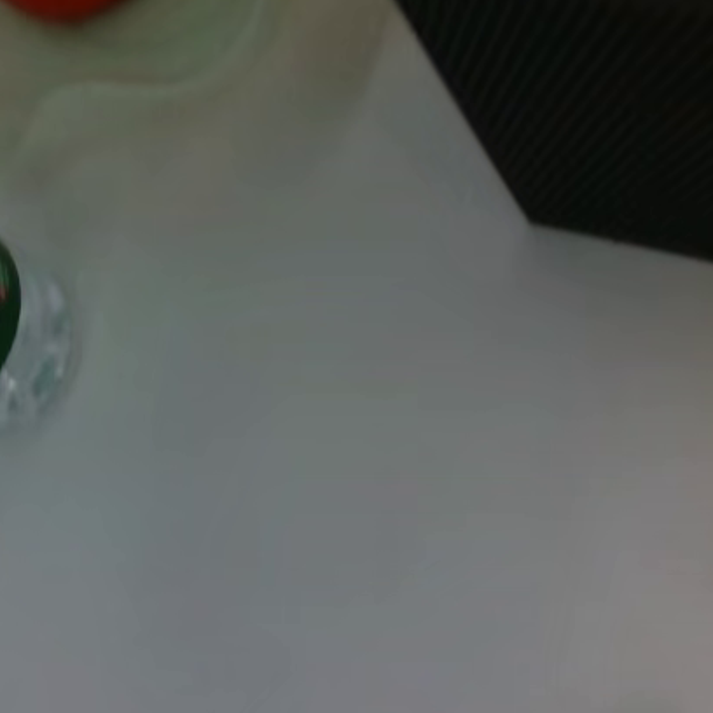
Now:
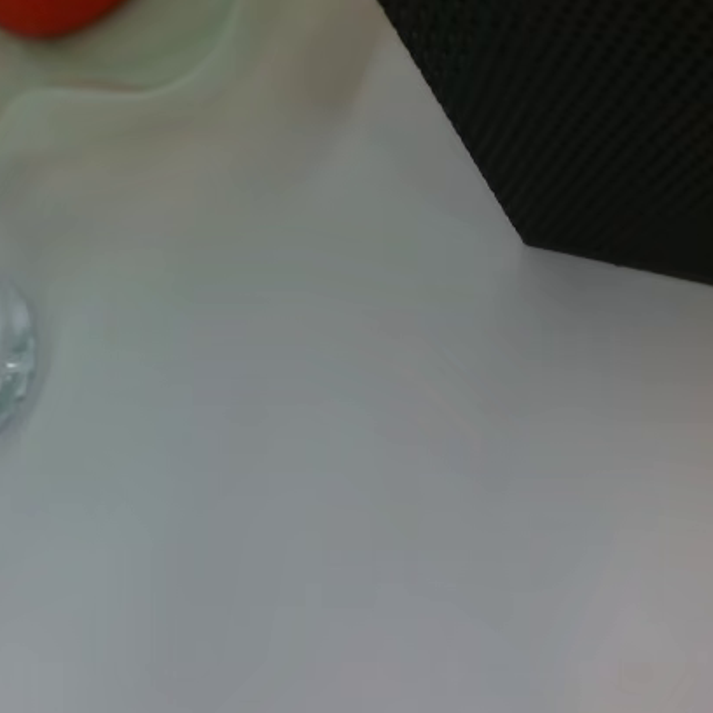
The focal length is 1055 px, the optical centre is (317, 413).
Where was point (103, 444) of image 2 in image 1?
[139, 420]
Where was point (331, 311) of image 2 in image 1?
[349, 291]
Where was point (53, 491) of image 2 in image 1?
[92, 465]
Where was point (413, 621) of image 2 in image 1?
[435, 575]
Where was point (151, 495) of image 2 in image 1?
[185, 466]
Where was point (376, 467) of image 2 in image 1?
[396, 435]
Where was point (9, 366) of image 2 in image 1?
[48, 349]
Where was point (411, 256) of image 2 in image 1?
[423, 237]
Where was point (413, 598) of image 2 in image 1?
[434, 554]
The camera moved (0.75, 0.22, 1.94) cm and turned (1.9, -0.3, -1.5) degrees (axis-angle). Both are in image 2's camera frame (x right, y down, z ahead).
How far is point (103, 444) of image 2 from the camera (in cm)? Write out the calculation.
Match in image 1: (139, 420)
Lens distortion: small
With the camera's turn undone = (139, 420) rotated by (-1.9, 0.3, 1.5) degrees = (144, 450)
Shift in x = 144 − 103 = 41 px
Pixels from centre = 144 − 317 = -173 px
Depth = (focal length × move right − pixels from centre × move ahead) ÷ shift = (1055 × 0.75 − (-173) × 1.94) ÷ 41 = (791.25 − (-335.62)) ÷ 41 = 1126.87 ÷ 41 = 27.5 cm
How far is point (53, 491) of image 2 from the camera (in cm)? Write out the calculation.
Match in image 1: (92, 465)
Lens distortion: small
With the camera's turn undone = (92, 465) rotated by (-1.9, 0.3, 1.5) degrees = (96, 494)
Shift in x = 96 − 53 = 43 px
Pixels from centre = 96 − 317 = -221 px
Depth = (focal length × move right − pixels from centre × move ahead) ÷ shift = (1055 × 0.75 − (-221) × 1.94) ÷ 43 = (791.25 − (-428.74)) ÷ 43 = 1219.99 ÷ 43 = 28.4 cm
